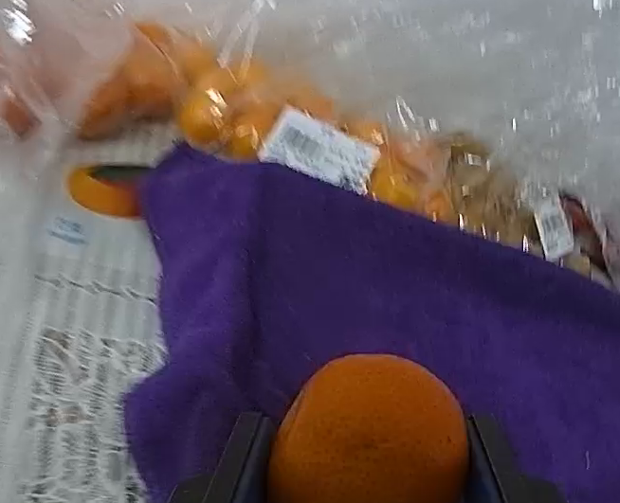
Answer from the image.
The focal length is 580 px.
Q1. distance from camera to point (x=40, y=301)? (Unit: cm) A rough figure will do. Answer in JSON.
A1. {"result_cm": 21}

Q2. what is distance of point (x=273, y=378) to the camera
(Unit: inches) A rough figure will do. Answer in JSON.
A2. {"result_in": 9}

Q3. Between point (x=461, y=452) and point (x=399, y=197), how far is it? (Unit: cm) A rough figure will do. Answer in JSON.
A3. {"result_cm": 22}

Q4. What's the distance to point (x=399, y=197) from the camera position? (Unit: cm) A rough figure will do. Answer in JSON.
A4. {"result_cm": 31}

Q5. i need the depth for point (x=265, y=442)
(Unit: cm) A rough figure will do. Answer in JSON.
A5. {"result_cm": 11}

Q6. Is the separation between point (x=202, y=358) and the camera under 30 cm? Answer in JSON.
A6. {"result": true}

